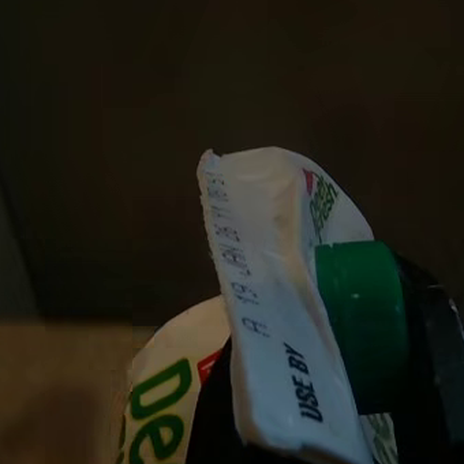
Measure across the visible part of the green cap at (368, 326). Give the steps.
Actual span ≈ 2.5 cm
Edges: (351, 243), (386, 410)
Span in pixels = √((386 - 351)² + (410 - 243)²) = 171 px
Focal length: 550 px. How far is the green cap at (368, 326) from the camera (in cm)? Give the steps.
Distance = focal length · actual span / span in pixels = 550 · 2.5 / 171 = 8.0 cm
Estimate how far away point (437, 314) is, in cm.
7.7
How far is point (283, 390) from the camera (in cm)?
6.1
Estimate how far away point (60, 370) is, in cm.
33.7
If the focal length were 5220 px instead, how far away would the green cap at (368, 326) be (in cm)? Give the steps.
Distance = focal length · actual span / span in pixels = 5220 · 2.5 / 171 = 76.3 cm
